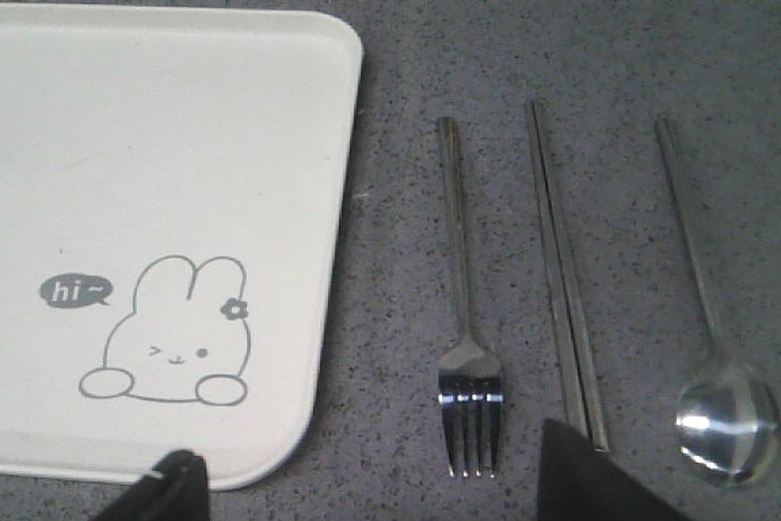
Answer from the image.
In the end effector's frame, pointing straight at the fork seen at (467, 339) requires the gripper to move down.
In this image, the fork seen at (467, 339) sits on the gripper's right.
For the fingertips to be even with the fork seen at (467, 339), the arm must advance 5.9 in.
